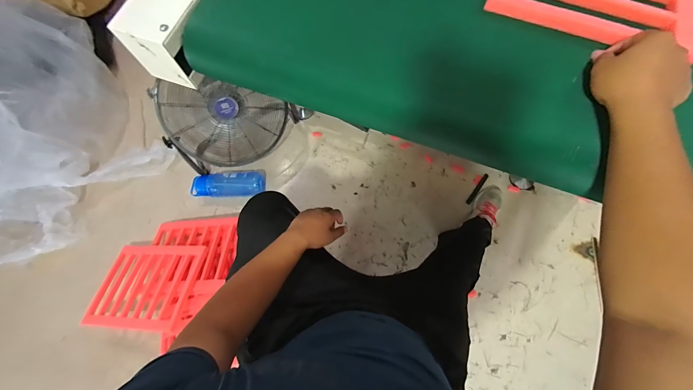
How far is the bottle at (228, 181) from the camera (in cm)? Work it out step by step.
Edge pixels: (190, 187), (266, 183)
True size: about 32.3 cm
Size in the image = sqrt((266 - 190)^2 + (187 - 183)^2) = 76 px
Focal length: about 290 px
Depth = focal length * true size / size in the image = 290 * 32.3 / 76 = 123.2 cm
